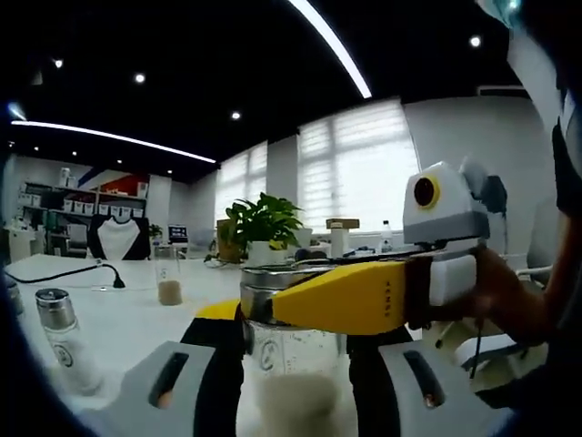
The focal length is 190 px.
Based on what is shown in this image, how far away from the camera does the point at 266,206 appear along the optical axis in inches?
38.10

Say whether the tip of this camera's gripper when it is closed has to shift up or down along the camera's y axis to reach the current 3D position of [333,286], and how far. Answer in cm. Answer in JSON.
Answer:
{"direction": "up", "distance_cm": 2.9}

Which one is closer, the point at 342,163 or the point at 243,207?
the point at 243,207

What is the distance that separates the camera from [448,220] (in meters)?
0.11

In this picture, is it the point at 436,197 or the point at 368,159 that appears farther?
the point at 368,159

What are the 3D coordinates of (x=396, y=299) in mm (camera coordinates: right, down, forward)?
(34, 28, 55)

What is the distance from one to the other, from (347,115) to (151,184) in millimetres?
4882

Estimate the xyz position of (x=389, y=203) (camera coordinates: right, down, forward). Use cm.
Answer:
(110.7, -16.6, 209.9)

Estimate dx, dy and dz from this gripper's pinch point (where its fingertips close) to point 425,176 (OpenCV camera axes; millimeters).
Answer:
(108, -84, 6)

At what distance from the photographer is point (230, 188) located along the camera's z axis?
3929 mm

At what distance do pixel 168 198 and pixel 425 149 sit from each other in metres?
5.67

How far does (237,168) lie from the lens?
12.605ft

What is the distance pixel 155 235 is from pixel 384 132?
370.5 centimetres

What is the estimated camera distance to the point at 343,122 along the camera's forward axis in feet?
8.23

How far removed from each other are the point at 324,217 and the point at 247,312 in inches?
100.43

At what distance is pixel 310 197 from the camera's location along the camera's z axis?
2747 millimetres

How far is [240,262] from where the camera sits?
1023 mm

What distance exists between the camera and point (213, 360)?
49 mm

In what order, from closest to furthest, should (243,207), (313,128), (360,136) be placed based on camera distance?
(243,207) < (360,136) < (313,128)

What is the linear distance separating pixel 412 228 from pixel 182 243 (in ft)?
10.35

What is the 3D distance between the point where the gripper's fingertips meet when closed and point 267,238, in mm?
769

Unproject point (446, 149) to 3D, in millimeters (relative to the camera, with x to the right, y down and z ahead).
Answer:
(1768, -797, 1639)

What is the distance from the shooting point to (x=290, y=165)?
9.762ft

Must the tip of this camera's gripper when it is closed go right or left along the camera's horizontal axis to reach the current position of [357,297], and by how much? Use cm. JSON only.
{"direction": "right", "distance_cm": 2.2}

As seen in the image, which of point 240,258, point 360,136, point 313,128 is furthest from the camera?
point 313,128

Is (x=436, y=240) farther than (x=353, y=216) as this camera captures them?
No

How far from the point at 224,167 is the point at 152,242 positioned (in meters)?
2.48
